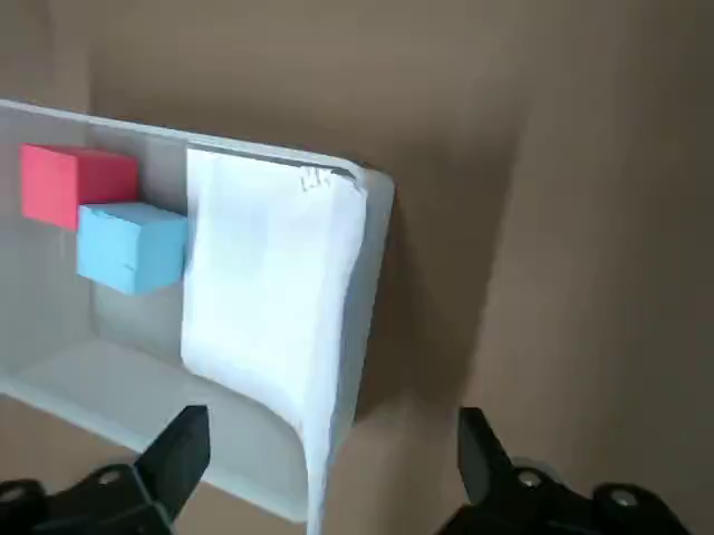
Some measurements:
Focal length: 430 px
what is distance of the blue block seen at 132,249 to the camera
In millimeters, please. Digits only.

337

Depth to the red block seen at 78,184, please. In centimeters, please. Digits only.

34.3

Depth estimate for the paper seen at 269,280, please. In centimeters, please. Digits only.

36.9

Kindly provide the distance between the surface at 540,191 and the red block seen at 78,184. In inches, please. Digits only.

13.8

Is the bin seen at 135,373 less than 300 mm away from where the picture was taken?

Nope

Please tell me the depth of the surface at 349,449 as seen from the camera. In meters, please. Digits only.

0.381

